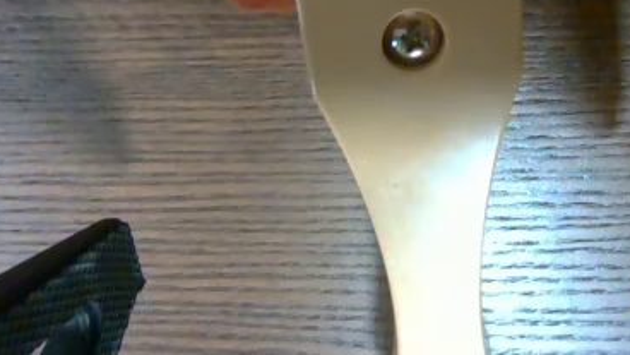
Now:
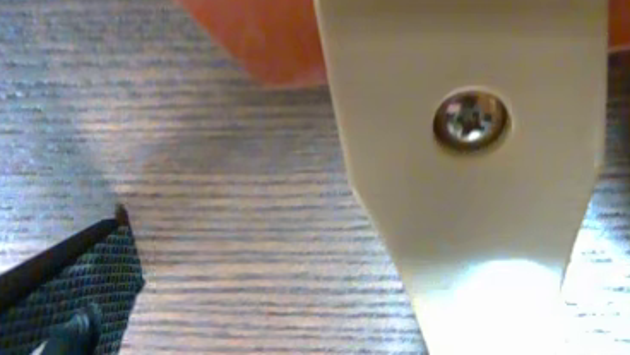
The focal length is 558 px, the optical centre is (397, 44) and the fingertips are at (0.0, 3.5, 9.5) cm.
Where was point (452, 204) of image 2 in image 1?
[399, 112]
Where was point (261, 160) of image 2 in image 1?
[238, 88]
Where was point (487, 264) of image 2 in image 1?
[428, 163]
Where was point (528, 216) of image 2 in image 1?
[461, 122]
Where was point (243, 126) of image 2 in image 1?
[221, 56]
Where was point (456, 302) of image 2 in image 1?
[403, 199]
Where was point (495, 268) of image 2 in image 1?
[435, 165]
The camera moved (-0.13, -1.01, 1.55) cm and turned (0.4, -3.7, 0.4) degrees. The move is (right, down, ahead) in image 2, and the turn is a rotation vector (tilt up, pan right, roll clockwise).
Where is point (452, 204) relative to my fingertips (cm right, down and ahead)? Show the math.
In image 1: (399, 112)
Lens distortion: small
Corrected for the turn = (399, 112) rotated by (-0.4, 3.7, -0.4) degrees = (436, 116)
Parallax in y = 116 - 204 = -88 px
Pixels from centre = 116 - 44 = 72 px
Depth = (focal length * move down - pixels from centre * move ahead) / parallax = (558 * (-1.01) - 72 * 1.55) / (-88) = (-563.58 - 111.6) / (-88) = -675.18 / (-88) = 7.7 cm
Right of the camera = (x - centre x) * depth / focal length = (452 - 397) * 7.7 / 558 = 0.8 cm
Down from the camera = (y - centre y) * depth / focal length = (204 - 44) * 7.7 / 558 = 2.2 cm
From the fingertips = (right, down, depth) - fingertips = (0.8, 2.2, 7.7) - (0.0, 3.5, 9.5) = (0.8, -1.3, -1.8) cm
Between the fingers? no
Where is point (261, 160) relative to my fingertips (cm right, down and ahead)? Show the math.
In image 1: (238, 88)
Lens distortion: small
Corrected for the turn = (238, 88) rotated by (-0.4, 3.7, -0.4) degrees = (277, 92)
Parallax in y = 92 - 160 = -68 px
Pixels from centre = 92 - 44 = 48 px
Depth = (focal length * move down - pixels from centre * move ahead) / parallax = (558 * (-1.01) - 48 * 1.55) / (-68) = (-563.58 - 74.4) / (-68) = -637.98 / (-68) = 9.4 cm
Right of the camera = (x - centre x) * depth / focal length = (261 - 397) * 9.4 / 558 = -2.3 cm
Down from the camera = (y - centre y) * depth / focal length = (160 - 44) * 9.4 / 558 = 2.0 cm
From the fingertips = (right, down, depth) - fingertips = (-2.3, 2.0, 9.4) - (0.0, 3.5, 9.5) = (-2.3, -1.5, -0.1) cm
Between the fingers? maybe
